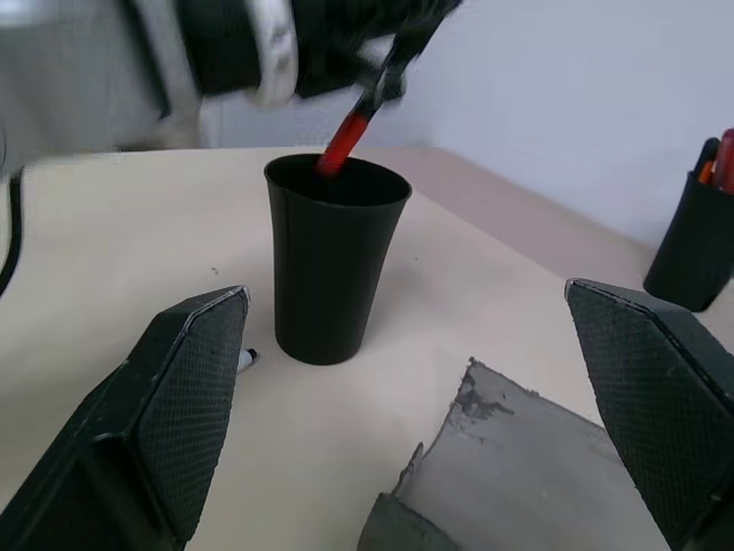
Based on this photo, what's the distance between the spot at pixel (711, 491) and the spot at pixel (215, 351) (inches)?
about 3.1 in
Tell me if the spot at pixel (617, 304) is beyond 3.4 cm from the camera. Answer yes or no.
yes
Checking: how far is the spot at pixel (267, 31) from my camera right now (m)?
about 0.139 m
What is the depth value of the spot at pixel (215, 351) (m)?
about 0.082 m
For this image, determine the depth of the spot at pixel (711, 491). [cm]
about 6.1 cm
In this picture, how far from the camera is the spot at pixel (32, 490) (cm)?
about 5.1 cm
